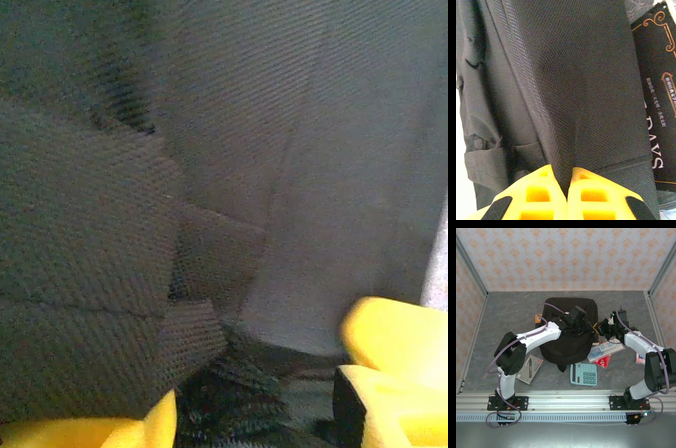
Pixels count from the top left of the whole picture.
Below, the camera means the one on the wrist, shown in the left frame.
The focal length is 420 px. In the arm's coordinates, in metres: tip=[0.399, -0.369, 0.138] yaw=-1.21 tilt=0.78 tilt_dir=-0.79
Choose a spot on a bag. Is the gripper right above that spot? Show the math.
Bag: pixel (70, 221)
Spot straight below the gripper: (211, 365)
Error right in the image ≈ -0.038 m
Error up in the image ≈ 0.042 m
Image right, in the arm's axes = (cos(yaw), sin(yaw)) = (cos(-1.21), sin(-1.21)) = (0.353, -0.936)
Image up, in the arm's axes = (-sin(yaw), cos(yaw)) = (0.936, 0.353)
Move = error right × image right + error up × image up = -0.038 × (0.353, -0.936) + 0.042 × (0.936, 0.353) = (0.026, 0.050) m
Goal = tip + move = (0.399, -0.369) + (0.026, 0.050) = (0.425, -0.319) m
Distance to move = √(0.026² + 0.050²) = 0.056 m
Lined up (within 0.02 m)? 0.056 ≥ 0.02, so no
